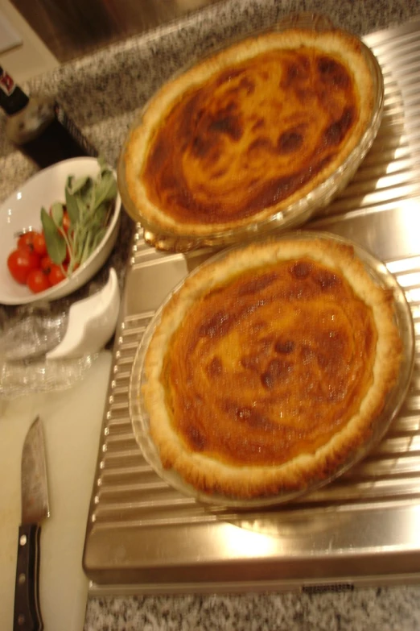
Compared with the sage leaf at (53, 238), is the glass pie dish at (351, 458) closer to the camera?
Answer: Yep
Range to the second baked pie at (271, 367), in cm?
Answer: 59.6 cm
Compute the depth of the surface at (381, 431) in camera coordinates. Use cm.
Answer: 53.0 cm
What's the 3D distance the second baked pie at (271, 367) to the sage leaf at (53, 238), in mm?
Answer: 338 mm
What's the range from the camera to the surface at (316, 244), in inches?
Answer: 24.3 in
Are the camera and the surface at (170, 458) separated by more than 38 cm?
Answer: Yep
